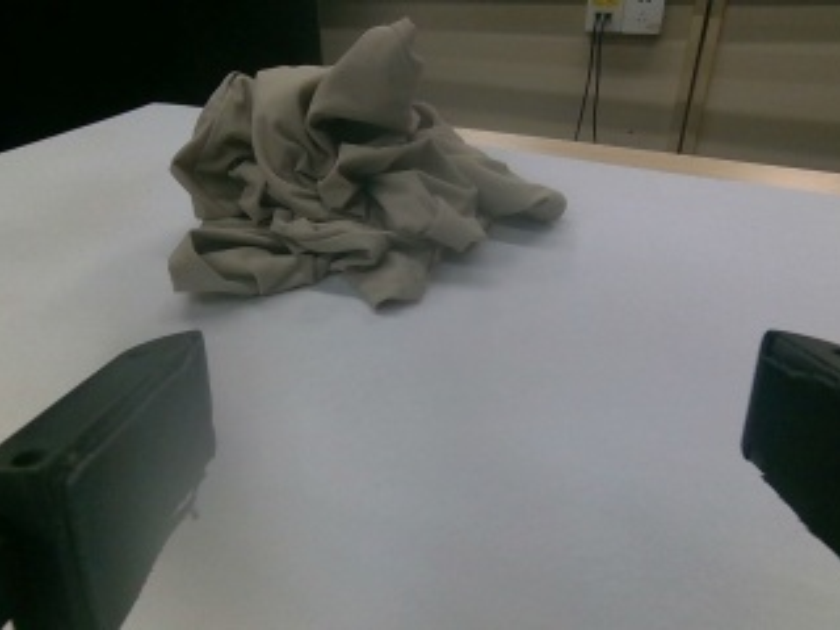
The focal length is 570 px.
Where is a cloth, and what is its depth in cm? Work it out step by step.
Pixel: (342, 185)
Edge pixels: (310, 68), (388, 302)
Apparent size = √((388 − 310)² + (302 − 68)²) = 247 px
Real size ≈ 13.0 cm
Depth = focal length × real size ÷ apparent size = 570 × 13.0 ÷ 247 = 30.0 cm
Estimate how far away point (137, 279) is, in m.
0.315
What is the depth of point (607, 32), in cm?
136.1
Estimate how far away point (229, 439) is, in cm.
21.2
